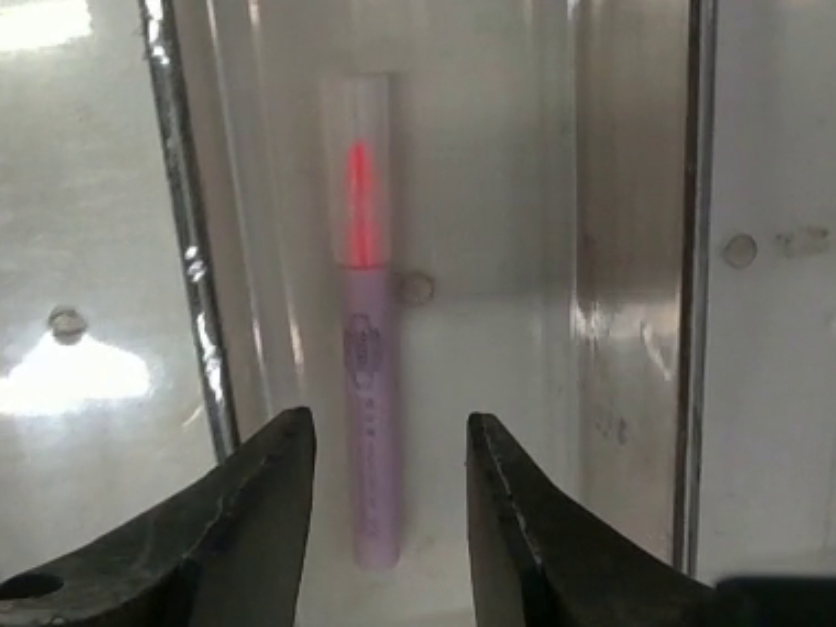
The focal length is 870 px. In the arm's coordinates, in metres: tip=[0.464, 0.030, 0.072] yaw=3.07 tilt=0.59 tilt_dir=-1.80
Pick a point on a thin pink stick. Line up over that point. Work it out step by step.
Thin pink stick: at (375, 377)
Going straight down, the gripper lands at: (373, 336)
Gap right in the image: about 0.000 m
Gap up in the image: about -0.010 m
Image right, in the arm's axes = (cos(yaw), sin(yaw)) = (cos(3.07), sin(3.07)) = (-0.997, 0.072)
Image up, in the arm's axes = (-sin(yaw), cos(yaw)) = (-0.072, -0.997)
Move = gap right * image right + gap up * image up = 0.000 * (-0.997, 0.072) + (-0.010) * (-0.072, -0.997) = (0.001, 0.010) m
Goal = tip + move = (0.464, 0.030) + (0.001, 0.010) = (0.465, 0.040) m
Distance to move = sqrt(0.001^2 + 0.010^2) = 0.010 m
Lined up already (within 0.02 m)? 0.010 < 0.02, so yes
